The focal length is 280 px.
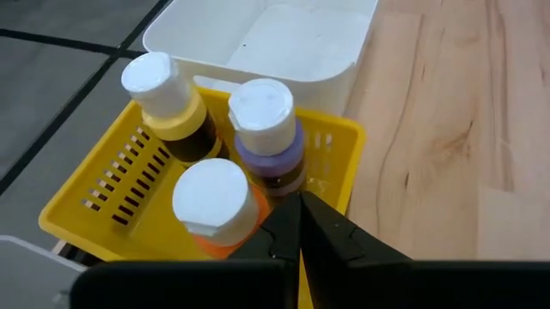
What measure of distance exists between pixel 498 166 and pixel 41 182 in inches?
67.16

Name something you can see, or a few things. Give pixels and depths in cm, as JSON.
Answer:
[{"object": "yellow bottle", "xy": [172, 112], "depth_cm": 14.0}, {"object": "purple-collared bottle", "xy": [268, 141], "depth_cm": 11.3}, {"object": "orange bottle", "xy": [225, 214], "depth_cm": 8.7}, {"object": "yellow tray", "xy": [90, 196], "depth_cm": 16.9}]

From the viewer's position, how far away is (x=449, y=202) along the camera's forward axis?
181mm

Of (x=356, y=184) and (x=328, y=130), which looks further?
(x=356, y=184)

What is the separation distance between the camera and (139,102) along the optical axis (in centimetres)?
13.3

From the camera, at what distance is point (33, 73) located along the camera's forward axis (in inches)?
69.52

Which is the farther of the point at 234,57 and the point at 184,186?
the point at 234,57

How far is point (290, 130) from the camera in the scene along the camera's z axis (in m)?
0.115

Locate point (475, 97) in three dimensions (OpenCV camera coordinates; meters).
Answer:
(0.159, -0.048, 0.220)

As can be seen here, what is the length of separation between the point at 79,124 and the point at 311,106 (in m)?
1.710

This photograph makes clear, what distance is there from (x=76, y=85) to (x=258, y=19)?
1.806m

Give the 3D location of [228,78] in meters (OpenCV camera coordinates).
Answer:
(-0.028, -0.046, 0.161)

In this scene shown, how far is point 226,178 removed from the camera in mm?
94

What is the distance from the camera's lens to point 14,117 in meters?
1.578

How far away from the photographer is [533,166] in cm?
18.6

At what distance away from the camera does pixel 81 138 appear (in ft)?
4.662

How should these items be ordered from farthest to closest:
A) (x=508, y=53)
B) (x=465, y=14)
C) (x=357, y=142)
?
(x=465, y=14)
(x=508, y=53)
(x=357, y=142)

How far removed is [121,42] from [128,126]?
6.601 feet
